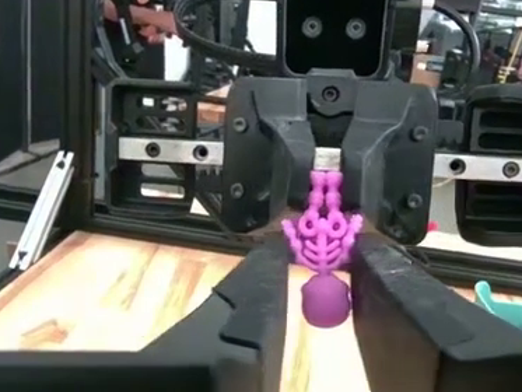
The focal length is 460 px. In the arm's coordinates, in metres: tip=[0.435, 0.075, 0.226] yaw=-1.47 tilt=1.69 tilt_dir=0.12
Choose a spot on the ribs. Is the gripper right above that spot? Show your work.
Ribs: pixel (322, 233)
Spot straight below the gripper: (325, 259)
Error right in the image ≈ -0.002 m
Error up in the image ≈ -0.001 m
Image right, in the arm's axes = (cos(yaw), sin(yaw)) = (cos(-1.47), sin(-1.47)) = (0.101, -0.995)
Image up, in the arm's axes = (-sin(yaw), cos(yaw)) = (0.995, 0.101)
Move = error right × image right + error up × image up = -0.002 × (0.101, -0.995) + (-0.001) × (0.995, 0.101) = (-0.001, 0.002) m
New position = tip + move = (0.435, 0.075) + (-0.001, 0.002) = (0.434, 0.077) m
Distance to move = √((-0.001)² + 0.002²) = 0.002 m
Lined up (within 0.02 m)? 0.002 < 0.02, so yes
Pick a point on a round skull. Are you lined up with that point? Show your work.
Round skull: pixel (325, 300)
Spot straight below the gripper: (325, 259)
Error right in the image ≈ 0.000 m
Error up in the image ≈ -0.009 m
Image right, in the arm's axes = (cos(yaw), sin(yaw)) = (cos(-1.47), sin(-1.47)) = (0.101, -0.995)
Image up, in the arm's axes = (-sin(yaw), cos(yaw)) = (0.995, 0.101)
Move = error right × image right + error up × image up = 0.000 × (0.101, -0.995) + (-0.009) × (0.995, 0.101) = (-0.009, -0.001) m
New position = tip + move = (0.435, 0.075) + (-0.009, -0.001) = (0.426, 0.074) m
Distance to move = √((-0.009)² + (-0.001)²) = 0.009 m
Lined up (within 0.02 m)? 0.009 < 0.02, so yes
